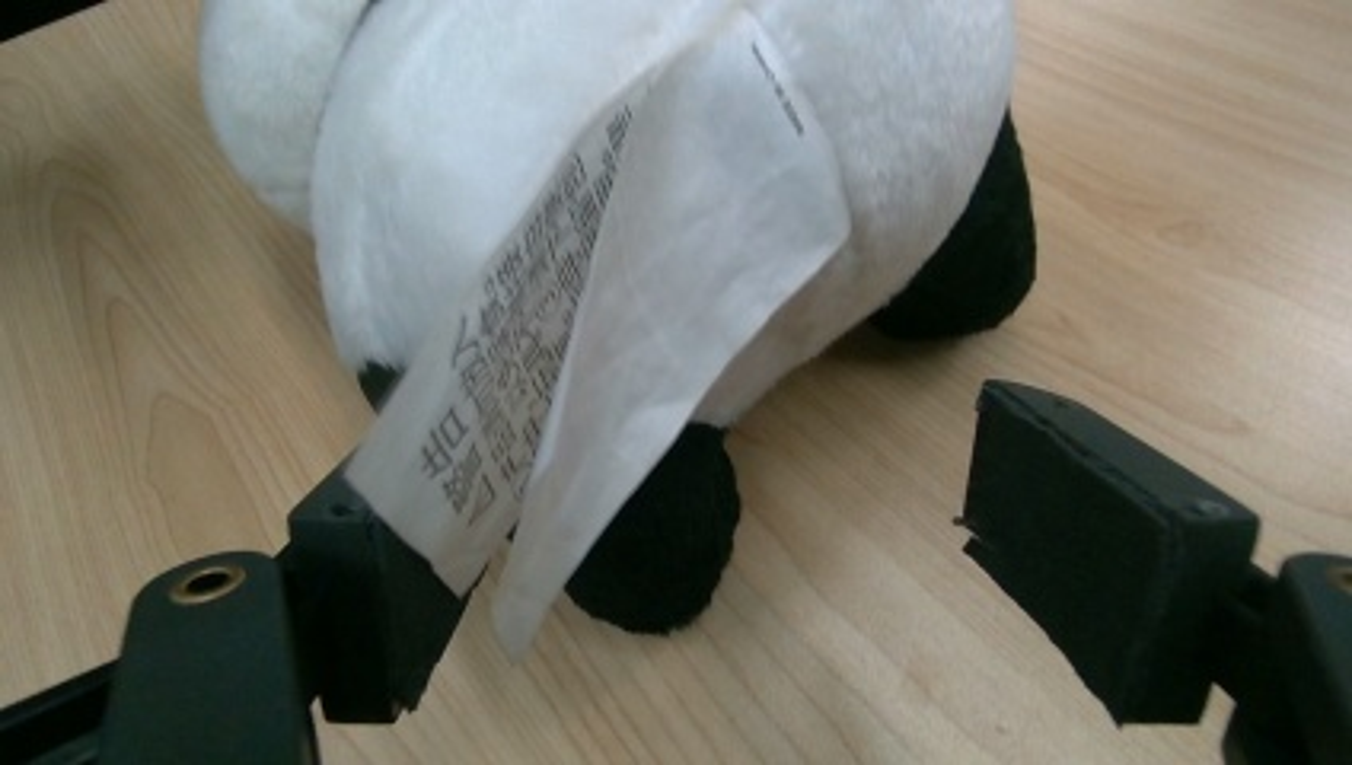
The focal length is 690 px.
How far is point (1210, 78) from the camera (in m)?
0.264
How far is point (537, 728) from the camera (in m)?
0.156
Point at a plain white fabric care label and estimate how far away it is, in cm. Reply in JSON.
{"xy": [734, 180], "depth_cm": 9.3}
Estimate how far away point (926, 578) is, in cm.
16.7
